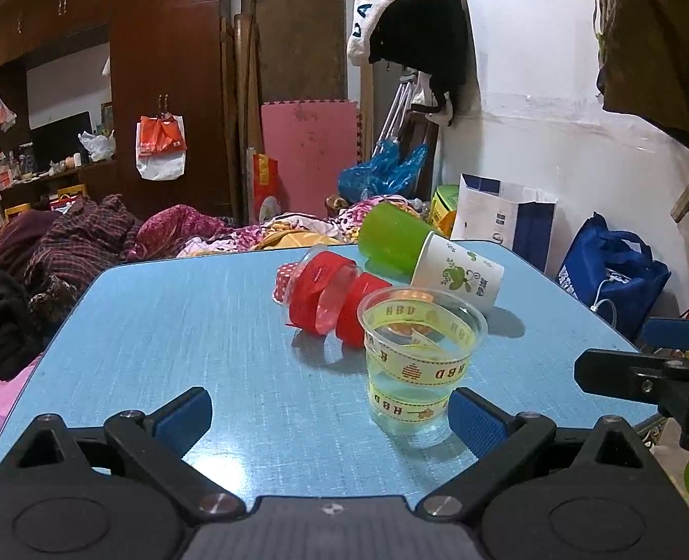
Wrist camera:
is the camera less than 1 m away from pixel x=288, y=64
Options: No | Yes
No
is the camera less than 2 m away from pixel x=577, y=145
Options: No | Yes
Yes
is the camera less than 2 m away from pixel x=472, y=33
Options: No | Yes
Yes
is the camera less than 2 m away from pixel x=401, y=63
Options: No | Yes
Yes
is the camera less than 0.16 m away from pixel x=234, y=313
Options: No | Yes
No
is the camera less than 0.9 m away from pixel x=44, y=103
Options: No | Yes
No
